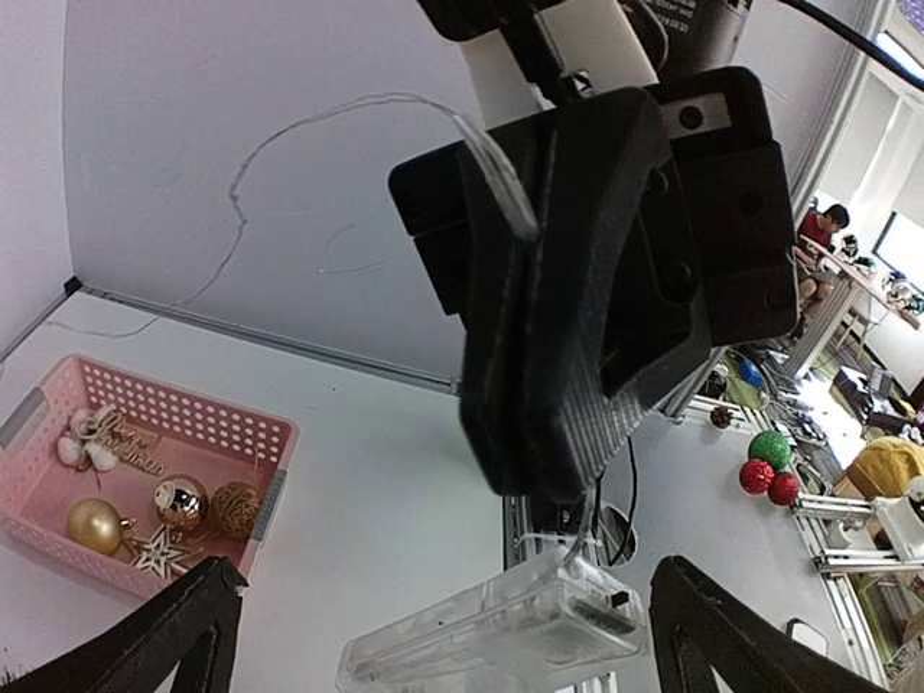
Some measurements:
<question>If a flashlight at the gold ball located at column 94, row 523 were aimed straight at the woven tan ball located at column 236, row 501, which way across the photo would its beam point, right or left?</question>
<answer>right</answer>
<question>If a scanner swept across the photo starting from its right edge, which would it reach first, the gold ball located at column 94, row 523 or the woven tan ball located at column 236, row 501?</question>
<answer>the woven tan ball</answer>
